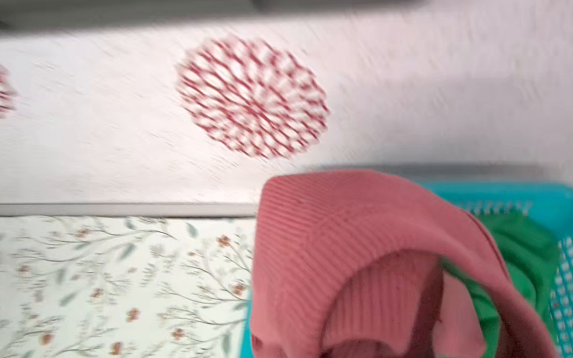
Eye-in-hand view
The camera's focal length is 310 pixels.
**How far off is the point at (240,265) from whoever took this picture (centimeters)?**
Close to 45.1 centimeters.

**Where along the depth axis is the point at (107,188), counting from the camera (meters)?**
0.558 meters.

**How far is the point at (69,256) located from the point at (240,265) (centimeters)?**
It's about 27.6 centimeters.

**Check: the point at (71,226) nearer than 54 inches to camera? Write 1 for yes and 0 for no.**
1

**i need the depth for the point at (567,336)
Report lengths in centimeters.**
Estimated at 28.9 centimeters.

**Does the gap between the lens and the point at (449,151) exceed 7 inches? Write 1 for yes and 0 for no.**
1

